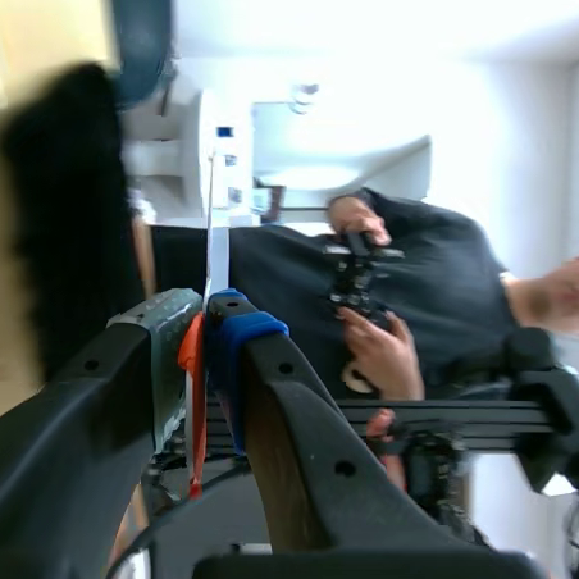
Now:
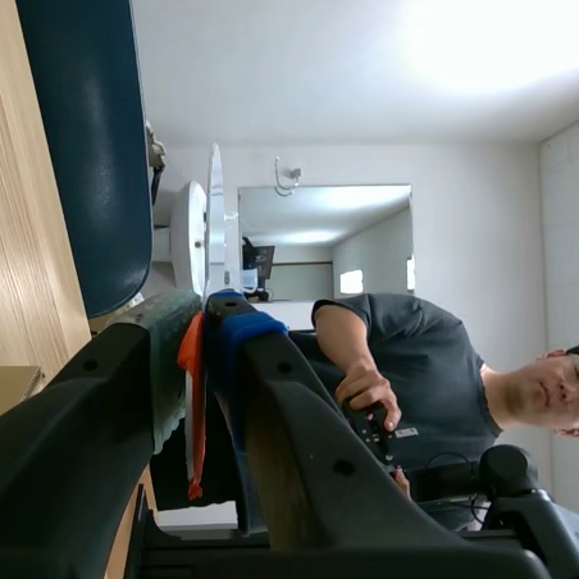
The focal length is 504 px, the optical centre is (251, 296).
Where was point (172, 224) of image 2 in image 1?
[181, 136]
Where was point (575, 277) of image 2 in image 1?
out of view
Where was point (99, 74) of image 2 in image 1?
out of view
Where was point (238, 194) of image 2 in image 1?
[253, 109]
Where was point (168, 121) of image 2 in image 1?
[181, 24]
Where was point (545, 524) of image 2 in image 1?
[571, 394]
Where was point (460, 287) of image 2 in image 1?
[478, 216]
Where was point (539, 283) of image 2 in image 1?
[560, 215]
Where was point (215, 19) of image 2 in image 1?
out of view
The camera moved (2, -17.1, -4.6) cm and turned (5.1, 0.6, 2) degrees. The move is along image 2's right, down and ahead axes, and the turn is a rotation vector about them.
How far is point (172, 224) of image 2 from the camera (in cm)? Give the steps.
Match in image 1: (181, 136)
Lens distortion: small
Corrected for the turn = (181, 136) rotated by (-5.1, -0.6, -2) degrees = (173, 186)
Shift in y = 186 - 224 = -38 px
Pixels from centre = 186 - 296 = -110 px
Depth = (focal length × move down - pixels from centre × move ahead) / shift = (504 × (-17.1) - (-110) × (-4.6)) / (-38) = (-8618.4 - 506) / (-38) = -9124.4 / (-38) = 240.1 cm
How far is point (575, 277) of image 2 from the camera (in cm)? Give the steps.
Match in image 1: out of view, so can't triangulate
Depth by eye ≈ 243.3 cm
